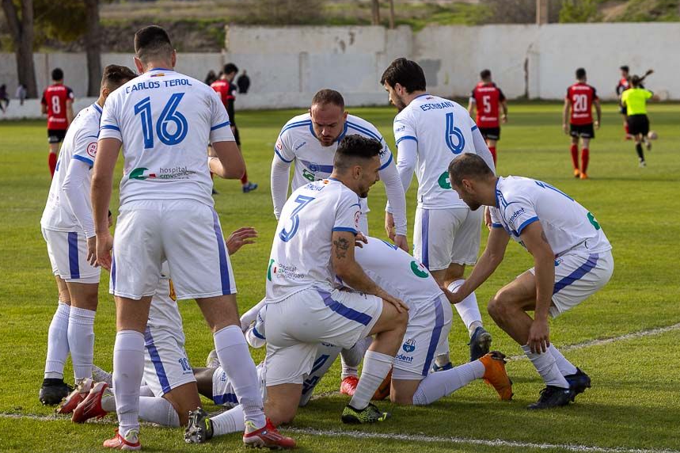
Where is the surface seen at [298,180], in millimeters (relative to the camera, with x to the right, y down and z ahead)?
(-278, -308, 8191)

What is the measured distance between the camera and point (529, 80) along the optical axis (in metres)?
66.5

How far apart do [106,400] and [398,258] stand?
72.0 inches

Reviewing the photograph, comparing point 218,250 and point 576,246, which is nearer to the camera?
point 218,250

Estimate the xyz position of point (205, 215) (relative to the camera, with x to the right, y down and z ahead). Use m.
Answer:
(-0.65, -0.06, 5.89)

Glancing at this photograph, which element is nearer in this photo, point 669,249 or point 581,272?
point 581,272

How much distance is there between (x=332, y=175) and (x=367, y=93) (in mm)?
51122

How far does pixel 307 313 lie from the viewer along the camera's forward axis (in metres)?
6.25

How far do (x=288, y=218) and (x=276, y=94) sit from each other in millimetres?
50562

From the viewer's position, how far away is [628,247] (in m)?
13.4

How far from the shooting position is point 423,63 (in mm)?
68423

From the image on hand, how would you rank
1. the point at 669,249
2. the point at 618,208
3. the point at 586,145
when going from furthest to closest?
the point at 586,145 → the point at 618,208 → the point at 669,249

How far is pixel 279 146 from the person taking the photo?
8033 millimetres

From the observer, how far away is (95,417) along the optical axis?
21.3 feet

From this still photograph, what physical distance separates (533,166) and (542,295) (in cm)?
1807

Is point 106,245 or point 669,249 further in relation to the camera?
point 669,249

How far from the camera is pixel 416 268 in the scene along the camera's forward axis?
276 inches

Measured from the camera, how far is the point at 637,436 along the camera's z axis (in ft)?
19.9

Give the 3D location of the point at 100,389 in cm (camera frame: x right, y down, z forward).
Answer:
(-128, 87, 645)

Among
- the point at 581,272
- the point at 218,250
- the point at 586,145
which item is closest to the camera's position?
the point at 218,250

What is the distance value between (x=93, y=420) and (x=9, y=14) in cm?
5031

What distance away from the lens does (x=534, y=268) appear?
6774 mm

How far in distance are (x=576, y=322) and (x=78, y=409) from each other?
14.3 feet
